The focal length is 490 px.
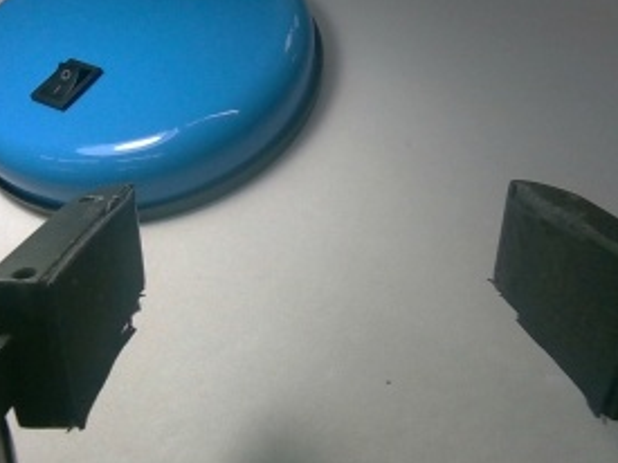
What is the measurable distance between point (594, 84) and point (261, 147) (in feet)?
0.414

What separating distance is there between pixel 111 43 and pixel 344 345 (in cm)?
13.3

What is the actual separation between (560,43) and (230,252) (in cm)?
15.5

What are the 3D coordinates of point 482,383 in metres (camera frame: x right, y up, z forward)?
(0.045, -0.039, 0.130)

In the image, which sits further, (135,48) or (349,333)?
(135,48)

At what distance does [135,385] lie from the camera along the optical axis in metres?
0.133

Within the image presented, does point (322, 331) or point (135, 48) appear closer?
point (322, 331)

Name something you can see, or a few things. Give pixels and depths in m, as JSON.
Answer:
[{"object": "black rocker switch", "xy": [66, 84], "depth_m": 0.160}]

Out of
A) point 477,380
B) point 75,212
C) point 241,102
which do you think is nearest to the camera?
point 75,212

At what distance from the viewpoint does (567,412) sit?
126 millimetres

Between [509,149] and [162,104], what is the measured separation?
0.118 metres

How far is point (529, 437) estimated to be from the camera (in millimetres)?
123

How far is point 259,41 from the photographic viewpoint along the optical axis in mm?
168

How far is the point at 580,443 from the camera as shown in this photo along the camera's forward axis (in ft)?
0.401

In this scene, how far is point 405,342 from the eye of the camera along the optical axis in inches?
5.37

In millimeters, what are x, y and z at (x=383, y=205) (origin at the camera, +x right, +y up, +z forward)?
(24, 9, 160)

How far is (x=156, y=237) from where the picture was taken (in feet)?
0.517

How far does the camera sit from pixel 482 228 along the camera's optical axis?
154 mm
